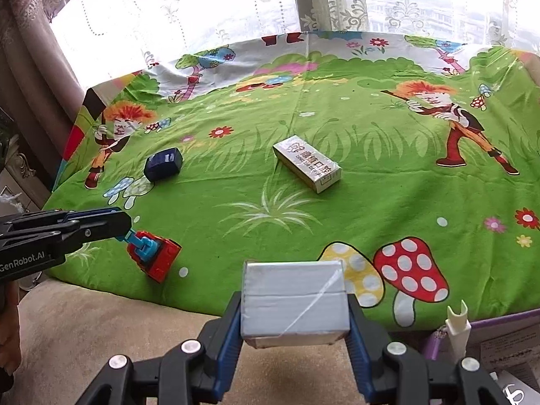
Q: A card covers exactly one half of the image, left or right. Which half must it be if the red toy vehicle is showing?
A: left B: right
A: B: right
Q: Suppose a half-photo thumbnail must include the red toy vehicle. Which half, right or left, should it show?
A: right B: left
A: B: left
